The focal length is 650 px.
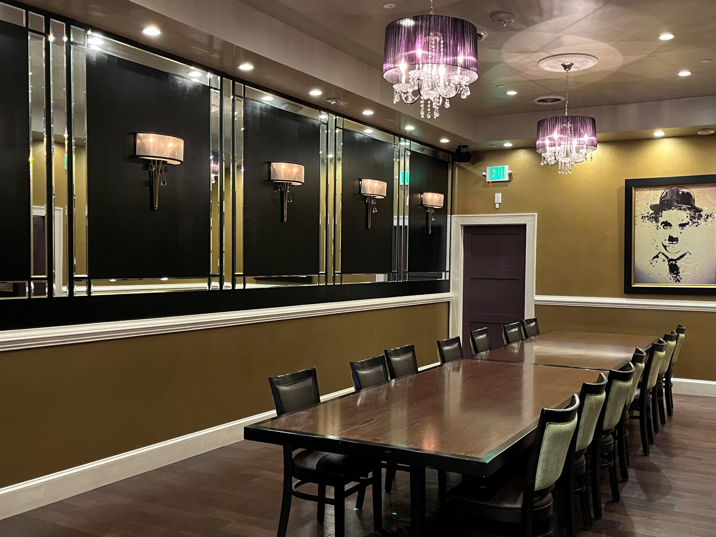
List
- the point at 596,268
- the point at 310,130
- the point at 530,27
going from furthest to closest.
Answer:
the point at 596,268, the point at 310,130, the point at 530,27

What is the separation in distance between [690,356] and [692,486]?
11.8 feet

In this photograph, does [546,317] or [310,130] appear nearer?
[310,130]

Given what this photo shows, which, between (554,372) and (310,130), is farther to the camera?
(310,130)

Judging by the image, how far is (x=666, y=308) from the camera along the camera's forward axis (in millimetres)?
7654

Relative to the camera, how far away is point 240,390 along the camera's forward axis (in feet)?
18.2

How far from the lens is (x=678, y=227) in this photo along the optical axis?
755cm

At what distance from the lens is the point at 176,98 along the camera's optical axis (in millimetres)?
4961

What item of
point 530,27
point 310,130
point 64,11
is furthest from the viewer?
point 310,130

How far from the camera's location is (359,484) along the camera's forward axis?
11.7ft

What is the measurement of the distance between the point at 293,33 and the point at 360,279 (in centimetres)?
284

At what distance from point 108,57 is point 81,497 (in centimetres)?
286

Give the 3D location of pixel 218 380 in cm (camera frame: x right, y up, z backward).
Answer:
(-112, -91, -533)

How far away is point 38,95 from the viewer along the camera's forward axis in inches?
162

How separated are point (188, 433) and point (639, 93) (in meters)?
5.68

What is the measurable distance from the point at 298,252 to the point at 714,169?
4919mm

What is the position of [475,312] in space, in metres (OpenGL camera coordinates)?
(1.67, -0.63, -9.20)

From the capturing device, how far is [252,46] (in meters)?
4.84

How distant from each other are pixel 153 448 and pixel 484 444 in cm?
289

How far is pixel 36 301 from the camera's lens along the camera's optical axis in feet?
13.4

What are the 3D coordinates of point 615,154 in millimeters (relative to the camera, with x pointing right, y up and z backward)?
(3191, 1403, -7979)

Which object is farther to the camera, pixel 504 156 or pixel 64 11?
pixel 504 156

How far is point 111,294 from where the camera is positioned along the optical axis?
4524mm
